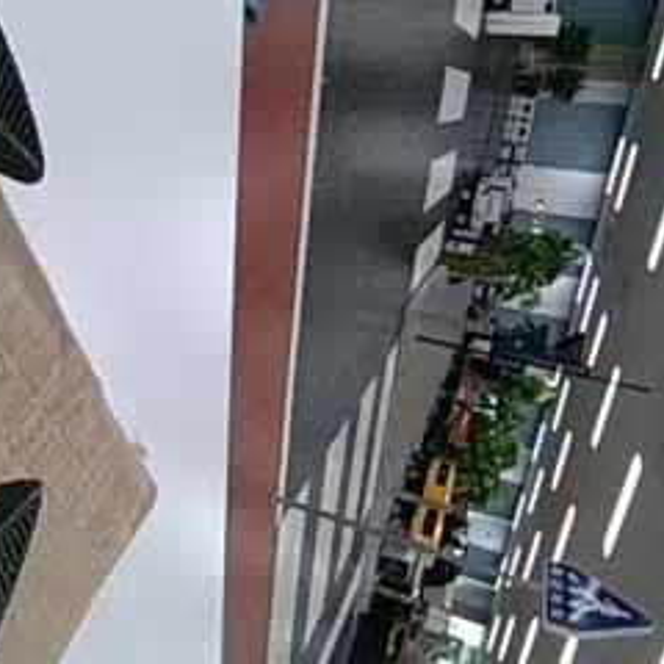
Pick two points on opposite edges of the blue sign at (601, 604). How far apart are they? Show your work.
True span ≈ 46.8 cm
Opposite edges: (544, 595), (642, 611)
Span in pixels = √((642 − 544)² + (611 − 595)²) = 99 px
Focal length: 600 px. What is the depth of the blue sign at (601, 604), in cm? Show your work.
Depth = focal length × true span ÷ span in pixels = 600 × 46.8 ÷ 99 = 283.6 cm
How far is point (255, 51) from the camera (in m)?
2.283
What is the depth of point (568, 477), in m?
9.994
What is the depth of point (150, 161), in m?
0.407
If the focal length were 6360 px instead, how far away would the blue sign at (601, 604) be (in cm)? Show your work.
Depth = focal length × true span ÷ span in pixels = 6360 × 46.8 ÷ 99 = 3006.5 cm
